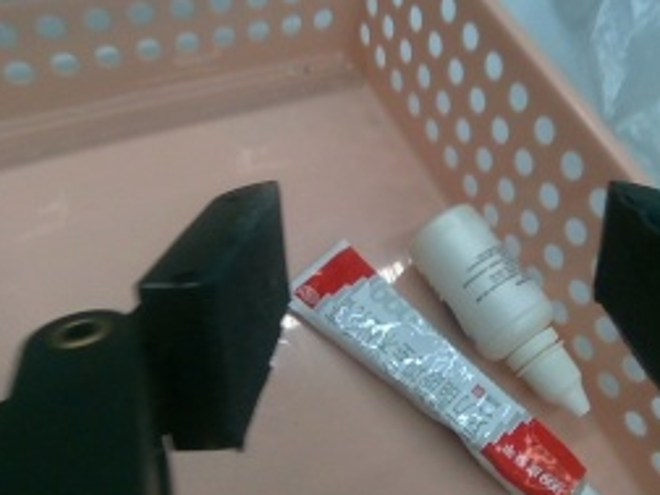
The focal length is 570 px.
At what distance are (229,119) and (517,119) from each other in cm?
12.1

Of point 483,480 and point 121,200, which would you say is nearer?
point 483,480

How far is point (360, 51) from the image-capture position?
0.852ft

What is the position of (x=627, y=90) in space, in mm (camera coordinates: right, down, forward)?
(158, -84, 285)

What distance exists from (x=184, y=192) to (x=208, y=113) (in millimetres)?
40

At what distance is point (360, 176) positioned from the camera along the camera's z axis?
0.237 metres

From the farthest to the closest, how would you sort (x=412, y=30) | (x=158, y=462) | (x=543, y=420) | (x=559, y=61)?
1. (x=559, y=61)
2. (x=412, y=30)
3. (x=543, y=420)
4. (x=158, y=462)

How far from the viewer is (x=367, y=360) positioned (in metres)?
0.191

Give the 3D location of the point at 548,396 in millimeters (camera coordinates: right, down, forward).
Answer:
(74, 50, 182)

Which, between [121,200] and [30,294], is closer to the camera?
[30,294]

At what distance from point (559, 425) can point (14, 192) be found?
0.210 m

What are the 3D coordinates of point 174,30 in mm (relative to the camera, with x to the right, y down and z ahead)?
(-58, -83, 228)

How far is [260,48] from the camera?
25.0 centimetres

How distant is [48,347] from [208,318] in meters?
0.019

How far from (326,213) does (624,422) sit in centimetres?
13.3

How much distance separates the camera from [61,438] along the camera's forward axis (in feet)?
0.198

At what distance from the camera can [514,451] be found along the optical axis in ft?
0.559

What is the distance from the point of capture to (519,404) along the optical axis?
0.590 ft

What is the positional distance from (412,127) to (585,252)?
0.097 m

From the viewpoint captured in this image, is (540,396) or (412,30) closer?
(540,396)

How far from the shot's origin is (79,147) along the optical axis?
231mm

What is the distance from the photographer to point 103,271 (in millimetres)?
207

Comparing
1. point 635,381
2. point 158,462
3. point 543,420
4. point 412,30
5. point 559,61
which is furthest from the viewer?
point 559,61
